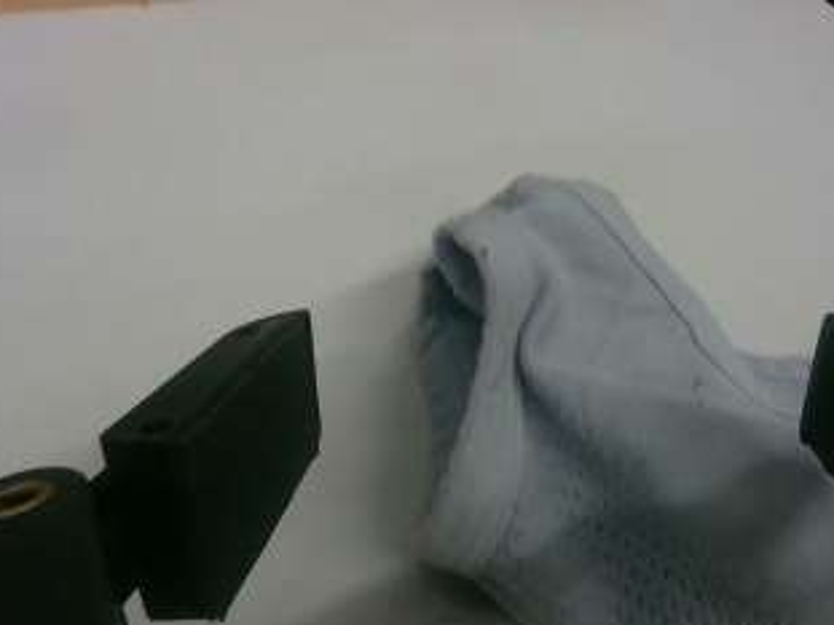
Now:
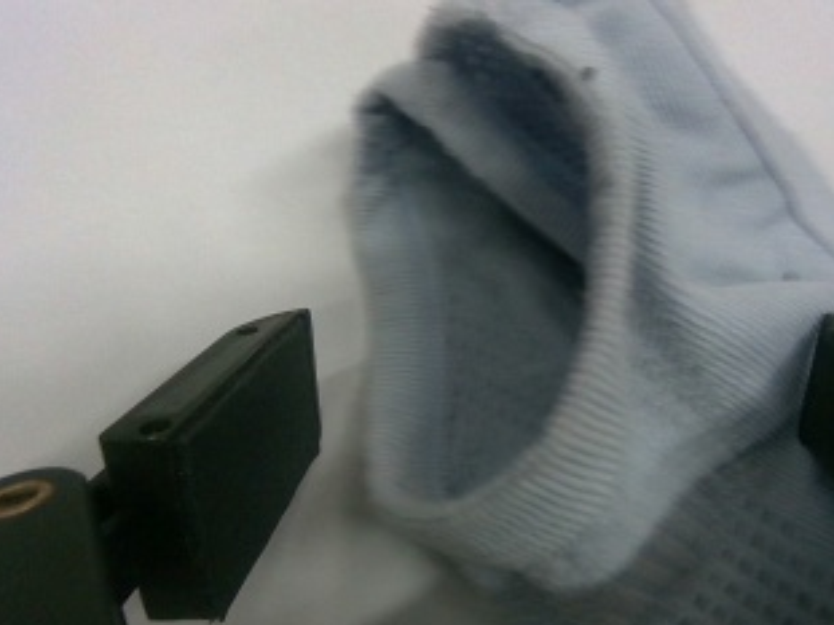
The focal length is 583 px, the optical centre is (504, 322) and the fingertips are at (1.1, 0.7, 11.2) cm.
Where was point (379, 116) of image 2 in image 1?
[433, 278]
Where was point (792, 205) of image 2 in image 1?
[693, 332]
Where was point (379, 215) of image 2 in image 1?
[434, 346]
